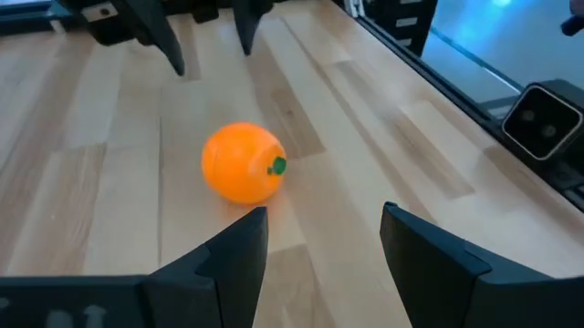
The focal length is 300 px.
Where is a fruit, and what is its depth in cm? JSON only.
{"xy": [242, 162], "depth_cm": 18.4}
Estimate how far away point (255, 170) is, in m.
0.187
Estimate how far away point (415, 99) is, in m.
0.302
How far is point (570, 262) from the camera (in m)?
0.181
